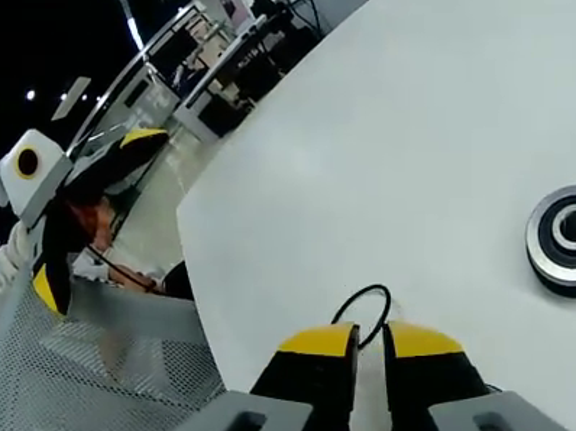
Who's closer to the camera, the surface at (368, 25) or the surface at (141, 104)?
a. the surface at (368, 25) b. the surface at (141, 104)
a
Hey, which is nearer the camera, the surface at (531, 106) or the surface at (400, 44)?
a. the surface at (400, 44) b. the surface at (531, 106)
b
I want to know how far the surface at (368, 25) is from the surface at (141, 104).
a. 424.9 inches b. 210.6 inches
b
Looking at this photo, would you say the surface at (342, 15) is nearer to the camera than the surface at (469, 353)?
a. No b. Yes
a
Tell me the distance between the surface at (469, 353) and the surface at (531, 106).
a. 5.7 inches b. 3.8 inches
a
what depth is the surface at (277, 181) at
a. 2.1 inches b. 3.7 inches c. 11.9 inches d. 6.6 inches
c
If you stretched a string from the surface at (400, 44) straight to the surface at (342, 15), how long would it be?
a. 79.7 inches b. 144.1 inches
a
